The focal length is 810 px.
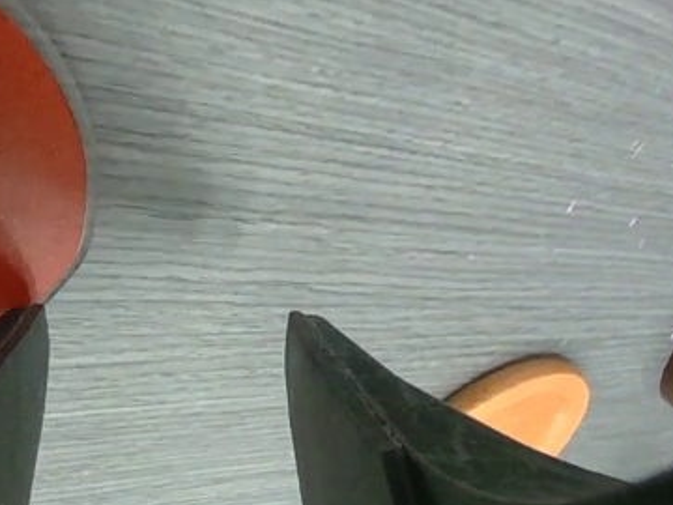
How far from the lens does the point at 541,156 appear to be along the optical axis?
0.687ft

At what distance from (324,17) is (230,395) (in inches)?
3.94

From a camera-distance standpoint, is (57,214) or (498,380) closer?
(57,214)

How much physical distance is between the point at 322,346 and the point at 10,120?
5.9cm

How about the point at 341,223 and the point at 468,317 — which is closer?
the point at 341,223

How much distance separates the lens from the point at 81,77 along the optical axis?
0.405 ft

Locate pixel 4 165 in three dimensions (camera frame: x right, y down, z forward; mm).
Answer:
(-53, -14, 122)

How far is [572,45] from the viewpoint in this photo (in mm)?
188

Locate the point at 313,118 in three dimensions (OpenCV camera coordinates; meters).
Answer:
(-0.005, -0.026, 0.158)

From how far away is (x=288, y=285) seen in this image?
18.7cm

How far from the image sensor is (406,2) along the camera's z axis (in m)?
0.15

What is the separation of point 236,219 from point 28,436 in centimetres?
6.1

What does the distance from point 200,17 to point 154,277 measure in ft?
0.18

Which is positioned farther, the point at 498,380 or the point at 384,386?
the point at 498,380

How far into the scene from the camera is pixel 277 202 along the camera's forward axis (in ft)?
0.55

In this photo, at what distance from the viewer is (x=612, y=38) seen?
0.19m

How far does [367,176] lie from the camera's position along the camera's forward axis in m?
0.18

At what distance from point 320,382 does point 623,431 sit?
301 millimetres

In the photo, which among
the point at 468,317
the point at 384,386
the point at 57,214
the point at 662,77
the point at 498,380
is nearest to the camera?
the point at 384,386

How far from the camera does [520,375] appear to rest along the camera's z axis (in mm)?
273

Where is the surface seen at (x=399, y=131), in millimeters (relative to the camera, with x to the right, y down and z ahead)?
(12, -25, 174)

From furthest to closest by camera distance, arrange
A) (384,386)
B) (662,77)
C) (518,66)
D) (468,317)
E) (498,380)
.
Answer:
(498,380), (468,317), (662,77), (518,66), (384,386)

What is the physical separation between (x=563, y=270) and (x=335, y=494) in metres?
0.17
